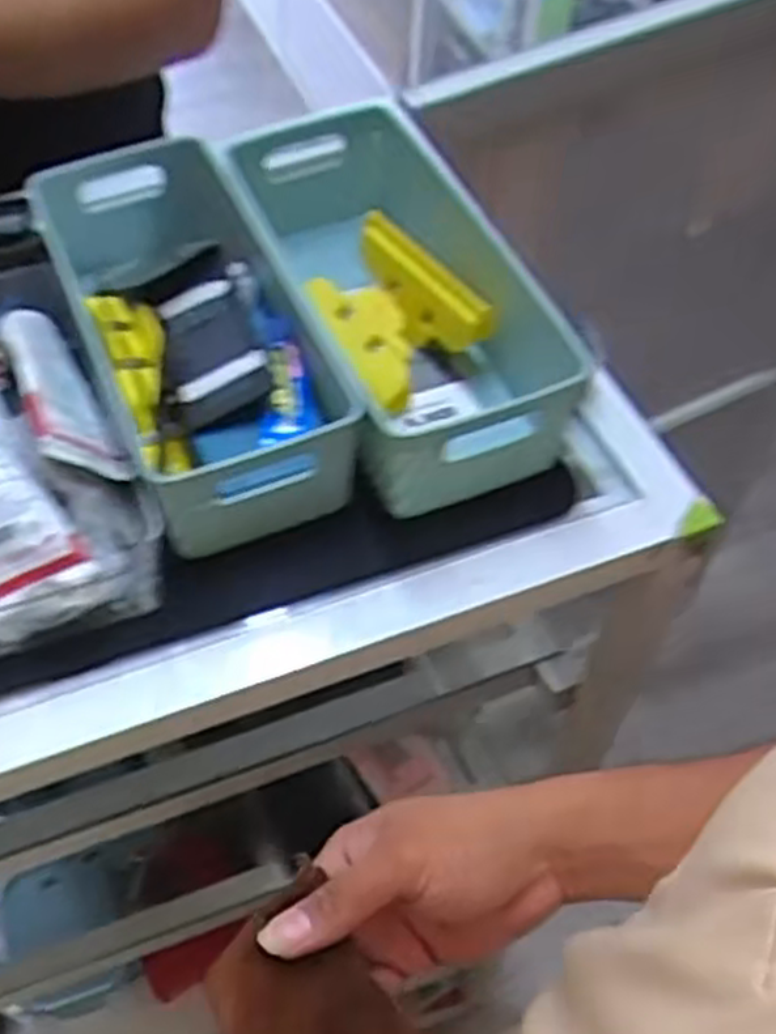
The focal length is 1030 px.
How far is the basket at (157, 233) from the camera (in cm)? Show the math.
Opposite edges: (119, 150), (287, 529)
Physical size ≈ 21.5 cm
Size in pixels = √((287 − 119)² + (529 − 150)²) = 415 px
Depth = focal length × physical size ÷ size in pixels = 1030 × 21.5 ÷ 415 = 53.4 cm
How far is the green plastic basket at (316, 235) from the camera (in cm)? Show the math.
Opposite edges: (339, 109), (511, 485)
Physical size ≈ 22.5 cm
Size in pixels = √((511 − 339)² + (485 − 109)²) = 413 px
Depth = focal length × physical size ÷ size in pixels = 1030 × 22.5 ÷ 413 = 56.1 cm
